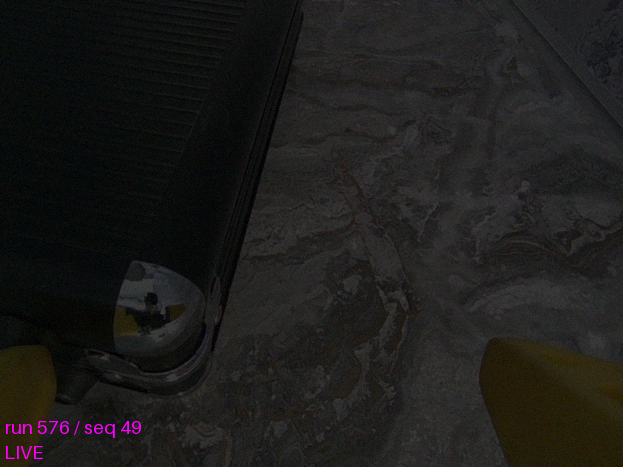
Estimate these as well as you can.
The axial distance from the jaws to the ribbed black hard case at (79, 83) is 6 centimeters.
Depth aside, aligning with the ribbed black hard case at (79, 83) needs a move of 5 centimeters to the left and 5 centimeters up.
